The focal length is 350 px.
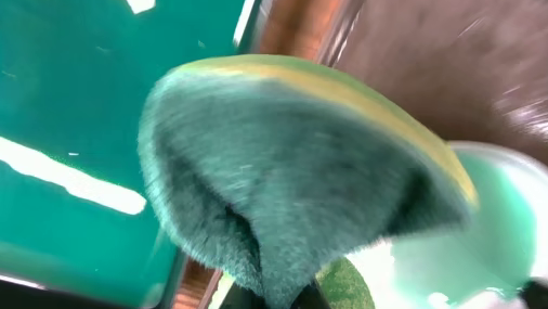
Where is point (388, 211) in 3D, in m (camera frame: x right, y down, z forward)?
(0.024, 0.012, 0.073)

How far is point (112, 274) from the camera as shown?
0.738 ft

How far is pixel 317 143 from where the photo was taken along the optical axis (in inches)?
2.64

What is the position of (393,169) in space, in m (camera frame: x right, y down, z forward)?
(0.024, 0.003, 0.070)

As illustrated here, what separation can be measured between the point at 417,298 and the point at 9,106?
272mm

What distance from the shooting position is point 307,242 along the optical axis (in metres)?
0.07

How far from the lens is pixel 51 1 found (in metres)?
0.17

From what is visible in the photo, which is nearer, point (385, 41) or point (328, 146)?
point (328, 146)

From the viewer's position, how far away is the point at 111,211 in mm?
209

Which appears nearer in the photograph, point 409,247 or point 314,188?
point 314,188

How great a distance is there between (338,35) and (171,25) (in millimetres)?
82

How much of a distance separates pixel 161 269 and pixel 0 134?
0.391 feet

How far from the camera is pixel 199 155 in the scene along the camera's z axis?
68 millimetres

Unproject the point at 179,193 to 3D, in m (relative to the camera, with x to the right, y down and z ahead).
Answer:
(-0.019, 0.008, 0.070)

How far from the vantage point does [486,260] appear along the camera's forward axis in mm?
224

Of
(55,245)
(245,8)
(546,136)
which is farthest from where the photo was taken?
(55,245)

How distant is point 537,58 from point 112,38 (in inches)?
8.62

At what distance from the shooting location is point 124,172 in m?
0.20

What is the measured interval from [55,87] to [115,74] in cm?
3.3

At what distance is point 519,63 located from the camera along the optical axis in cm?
18.2

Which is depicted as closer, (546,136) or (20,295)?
(546,136)

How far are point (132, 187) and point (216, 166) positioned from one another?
6.03 inches

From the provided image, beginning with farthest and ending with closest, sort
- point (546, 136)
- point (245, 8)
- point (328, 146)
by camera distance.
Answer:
1. point (546, 136)
2. point (245, 8)
3. point (328, 146)
